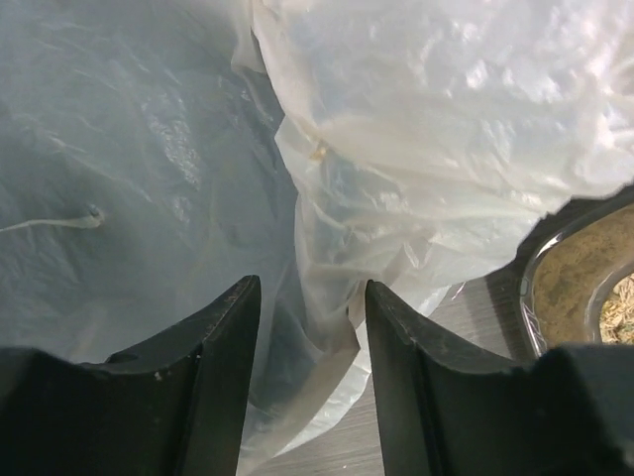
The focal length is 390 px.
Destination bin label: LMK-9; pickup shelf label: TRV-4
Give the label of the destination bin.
The destination bin's label is LMK-9.

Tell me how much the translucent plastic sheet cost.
Can't tell from the photo.

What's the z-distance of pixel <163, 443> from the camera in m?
0.064 meters.

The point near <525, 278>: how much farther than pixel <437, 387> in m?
0.298 meters.

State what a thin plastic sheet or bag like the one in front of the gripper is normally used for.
It is normally used for holding, wrapping or covering things.

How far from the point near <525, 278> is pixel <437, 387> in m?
0.346 meters.

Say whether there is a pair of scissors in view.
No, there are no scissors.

